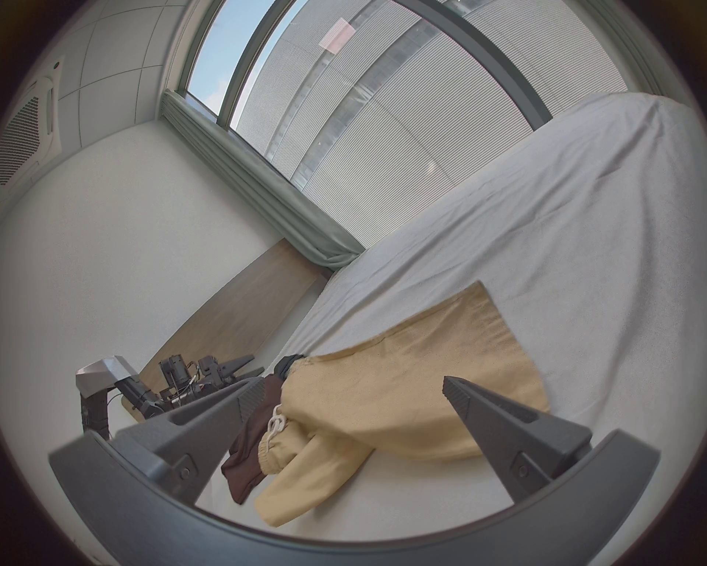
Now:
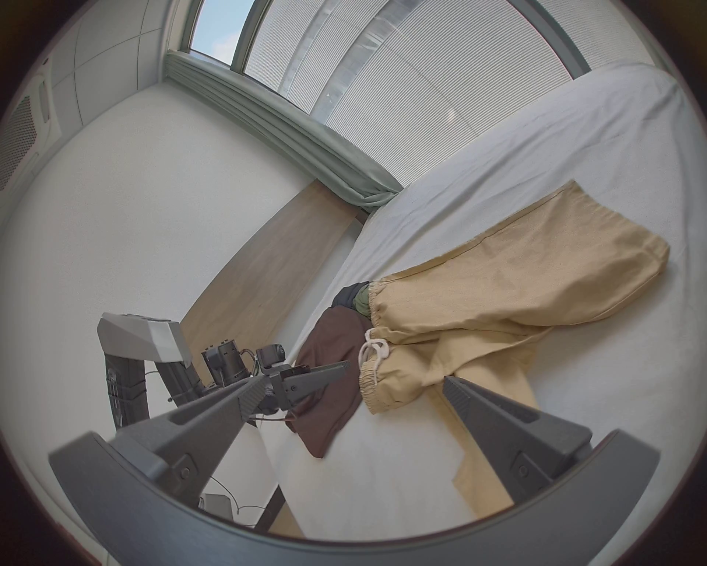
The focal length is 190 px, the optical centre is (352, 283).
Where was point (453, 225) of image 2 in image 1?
[373, 312]
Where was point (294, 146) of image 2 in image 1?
[265, 206]
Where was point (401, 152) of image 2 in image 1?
[363, 215]
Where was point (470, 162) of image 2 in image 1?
[414, 234]
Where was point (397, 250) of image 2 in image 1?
[331, 327]
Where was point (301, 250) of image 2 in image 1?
[262, 308]
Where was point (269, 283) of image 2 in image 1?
[228, 339]
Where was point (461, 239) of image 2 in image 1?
[372, 331]
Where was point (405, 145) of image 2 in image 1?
[367, 209]
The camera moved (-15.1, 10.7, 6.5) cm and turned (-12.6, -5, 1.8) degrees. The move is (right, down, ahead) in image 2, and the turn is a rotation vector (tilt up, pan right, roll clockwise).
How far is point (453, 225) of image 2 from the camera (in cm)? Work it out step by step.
In image 1: (373, 312)
Lens distortion: too large to triangulate
Depth by eye ~ 43.1 cm
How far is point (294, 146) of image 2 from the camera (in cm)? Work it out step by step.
In image 1: (265, 206)
Lens distortion: too large to triangulate
Depth by eye ~ 105.6 cm
